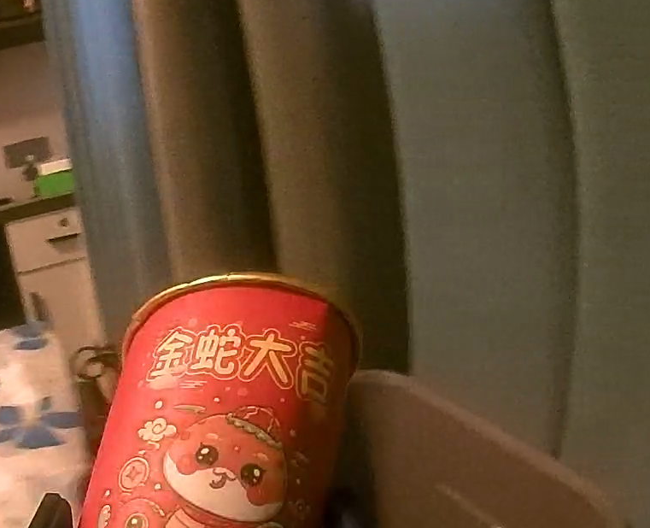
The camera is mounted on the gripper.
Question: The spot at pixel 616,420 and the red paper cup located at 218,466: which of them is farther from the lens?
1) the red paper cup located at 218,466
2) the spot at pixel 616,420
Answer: 2

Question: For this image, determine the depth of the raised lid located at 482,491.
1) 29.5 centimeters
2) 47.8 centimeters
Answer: 1

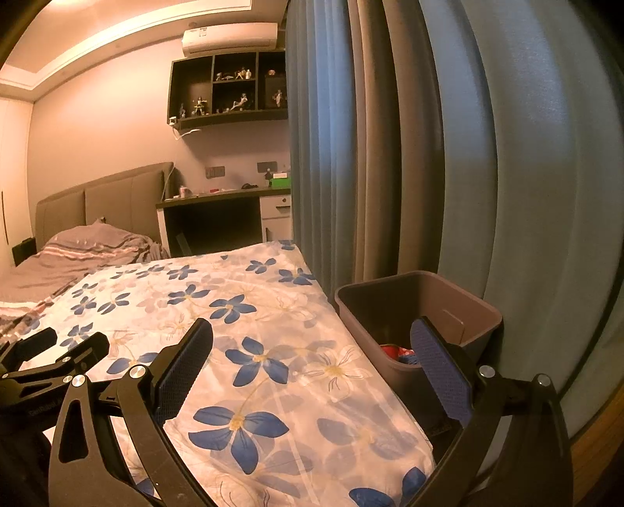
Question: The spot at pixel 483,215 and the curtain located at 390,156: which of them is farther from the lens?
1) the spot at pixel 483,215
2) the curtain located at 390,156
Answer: 2

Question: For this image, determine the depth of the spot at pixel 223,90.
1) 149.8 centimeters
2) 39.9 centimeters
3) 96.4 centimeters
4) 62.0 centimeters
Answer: 1

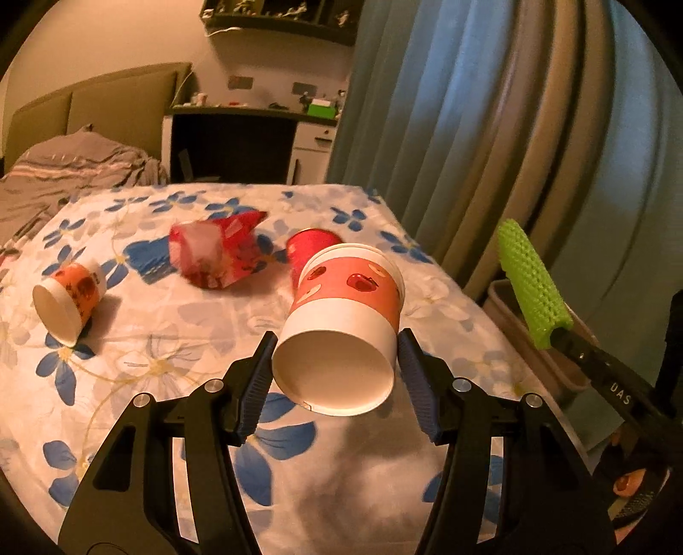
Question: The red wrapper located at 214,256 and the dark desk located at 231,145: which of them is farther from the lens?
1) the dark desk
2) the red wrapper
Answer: 1

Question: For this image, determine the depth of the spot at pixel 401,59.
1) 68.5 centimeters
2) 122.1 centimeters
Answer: 1

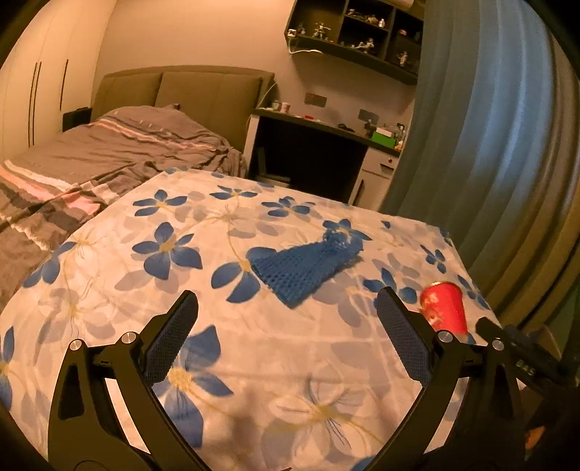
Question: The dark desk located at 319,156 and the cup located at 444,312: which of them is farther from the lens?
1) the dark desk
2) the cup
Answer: 1

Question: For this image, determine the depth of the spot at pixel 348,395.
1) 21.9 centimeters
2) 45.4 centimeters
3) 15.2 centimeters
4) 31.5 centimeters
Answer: 3

